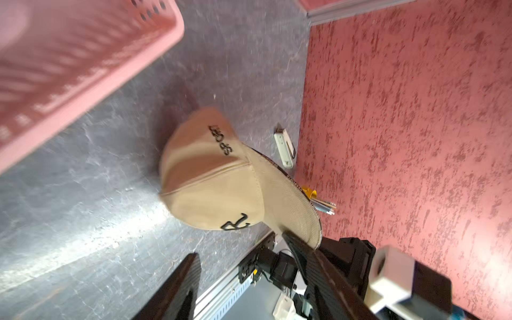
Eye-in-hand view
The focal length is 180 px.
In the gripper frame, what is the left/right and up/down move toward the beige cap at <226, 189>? 3.3 centimeters left; 4.3 centimeters down
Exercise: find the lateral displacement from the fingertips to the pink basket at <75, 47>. 19.5 centimeters left
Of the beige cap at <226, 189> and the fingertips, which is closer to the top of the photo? the beige cap at <226, 189>
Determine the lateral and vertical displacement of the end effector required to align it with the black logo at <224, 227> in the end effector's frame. 4.0 centimeters left; 10.1 centimeters down
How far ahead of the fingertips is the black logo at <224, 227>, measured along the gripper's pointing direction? 11.8 centimeters
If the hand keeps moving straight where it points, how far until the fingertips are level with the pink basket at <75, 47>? 16.4 centimeters
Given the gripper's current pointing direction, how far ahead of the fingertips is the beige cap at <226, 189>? 11.9 centimeters
